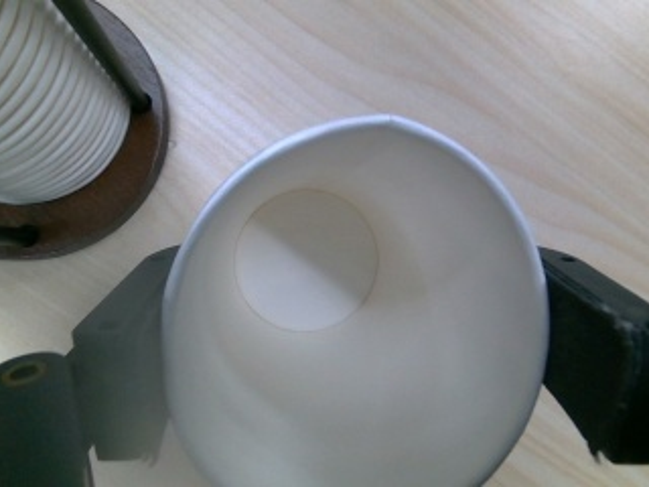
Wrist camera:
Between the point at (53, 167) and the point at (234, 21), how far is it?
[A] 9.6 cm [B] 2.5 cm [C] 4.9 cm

[A]

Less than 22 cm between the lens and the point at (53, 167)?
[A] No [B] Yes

[B]

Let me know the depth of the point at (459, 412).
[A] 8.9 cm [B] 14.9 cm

[A]

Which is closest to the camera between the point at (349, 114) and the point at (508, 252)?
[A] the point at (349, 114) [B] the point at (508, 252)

[B]

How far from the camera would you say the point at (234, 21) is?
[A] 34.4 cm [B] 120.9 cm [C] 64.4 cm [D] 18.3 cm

[D]

